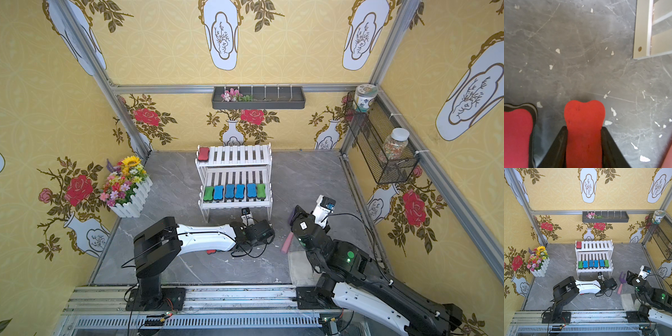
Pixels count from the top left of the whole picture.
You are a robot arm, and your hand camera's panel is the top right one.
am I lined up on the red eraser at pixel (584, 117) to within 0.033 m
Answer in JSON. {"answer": true}
